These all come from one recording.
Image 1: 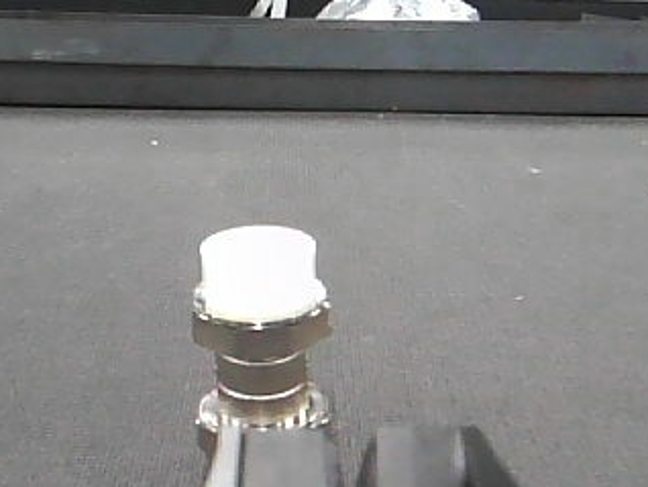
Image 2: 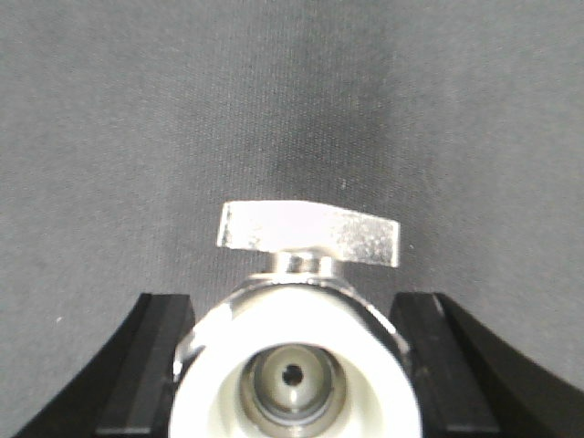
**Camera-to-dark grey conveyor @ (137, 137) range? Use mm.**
231 millimeters

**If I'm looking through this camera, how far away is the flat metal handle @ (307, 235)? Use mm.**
115 millimeters

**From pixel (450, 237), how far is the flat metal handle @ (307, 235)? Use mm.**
136 millimeters

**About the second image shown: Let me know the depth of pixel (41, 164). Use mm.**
230 millimeters

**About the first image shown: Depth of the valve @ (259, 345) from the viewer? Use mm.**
350 millimeters

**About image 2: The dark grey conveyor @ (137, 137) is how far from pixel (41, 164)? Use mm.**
50 millimeters

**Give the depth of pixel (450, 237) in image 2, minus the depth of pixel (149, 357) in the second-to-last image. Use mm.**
-259 millimeters

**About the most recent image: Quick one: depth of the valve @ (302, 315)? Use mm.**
92 millimeters

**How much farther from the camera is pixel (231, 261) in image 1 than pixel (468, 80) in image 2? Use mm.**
117 millimeters

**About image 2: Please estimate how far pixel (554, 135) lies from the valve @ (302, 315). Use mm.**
197 millimeters

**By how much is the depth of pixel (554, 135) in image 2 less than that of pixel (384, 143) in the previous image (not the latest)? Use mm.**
581 millimeters

